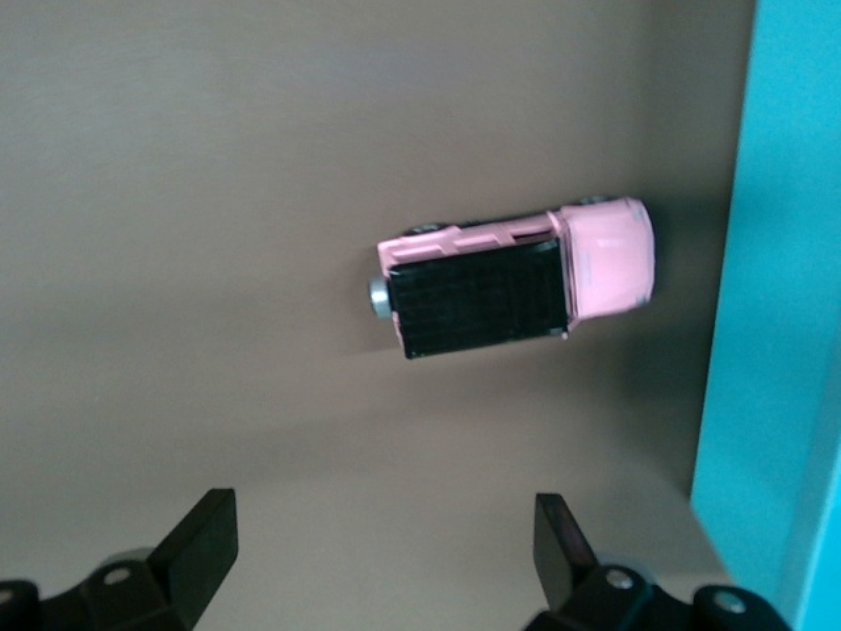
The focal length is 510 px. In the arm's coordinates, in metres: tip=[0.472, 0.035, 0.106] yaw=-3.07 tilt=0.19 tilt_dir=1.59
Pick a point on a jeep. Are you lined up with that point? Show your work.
Jeep: at (513, 279)
Where the gripper would land: (400, 390)
Error right in the image ≈ 0.046 m
Error up in the image ≈ 0.060 m
Image right, in the arm's axes = (cos(yaw), sin(yaw)) = (cos(-3.07), sin(-3.07)) = (-0.997, -0.072)
Image up, in the arm's axes = (-sin(yaw), cos(yaw)) = (0.072, -0.997)
Move = error right × image right + error up × image up = 0.046 × (-0.997, -0.072) + 0.060 × (0.072, -0.997) = (-0.042, -0.063) m
Goal = tip + move = (0.472, 0.035) + (-0.042, -0.063) = (0.430, -0.028) m
Distance to move = √((-0.042)² + (-0.063)²) = 0.076 m
Lined up (within 0.02 m)? 0.076 ≥ 0.02, so no
